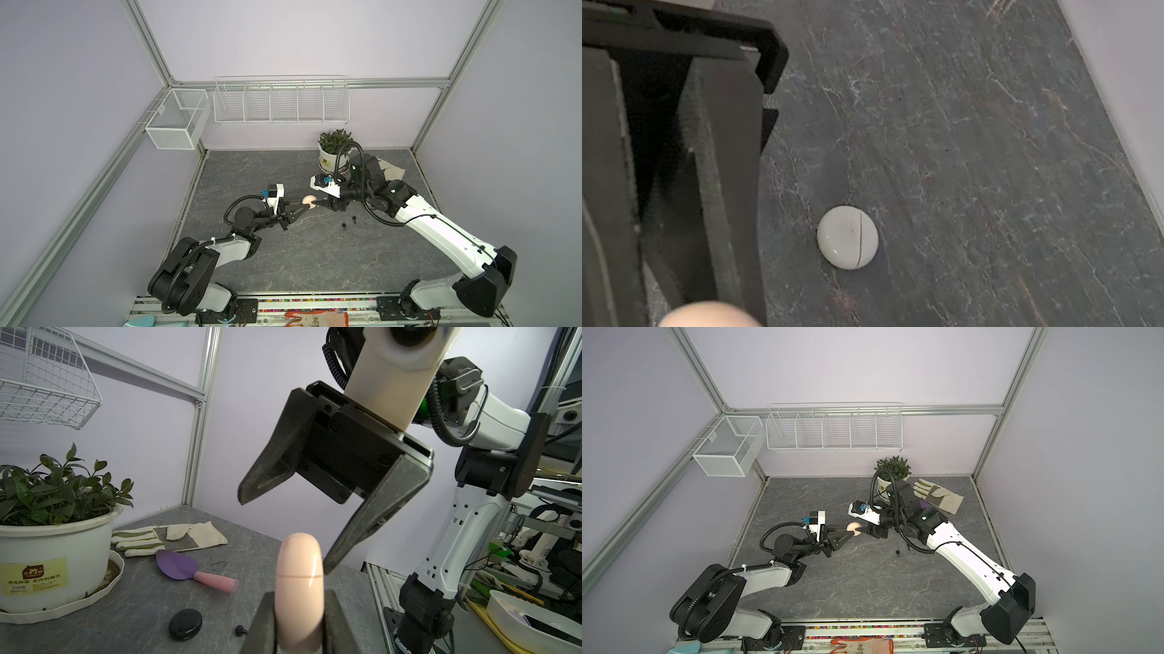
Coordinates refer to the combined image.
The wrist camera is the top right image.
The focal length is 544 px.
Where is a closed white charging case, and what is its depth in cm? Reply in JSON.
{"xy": [848, 237], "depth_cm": 42.8}
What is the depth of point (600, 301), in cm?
11.0
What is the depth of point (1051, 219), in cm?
53.1
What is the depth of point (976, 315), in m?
0.45
